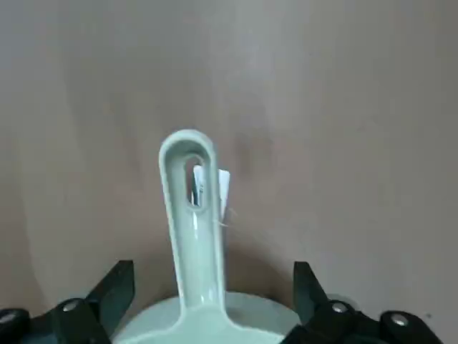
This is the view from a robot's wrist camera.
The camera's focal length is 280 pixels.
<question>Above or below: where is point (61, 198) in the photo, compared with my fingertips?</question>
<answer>Above.</answer>
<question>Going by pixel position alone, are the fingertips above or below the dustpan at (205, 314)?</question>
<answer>Above.</answer>
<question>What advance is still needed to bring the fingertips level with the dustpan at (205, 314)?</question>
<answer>22 mm.</answer>
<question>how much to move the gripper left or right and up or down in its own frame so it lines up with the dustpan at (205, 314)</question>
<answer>Left: 8 mm and down: 45 mm.</answer>
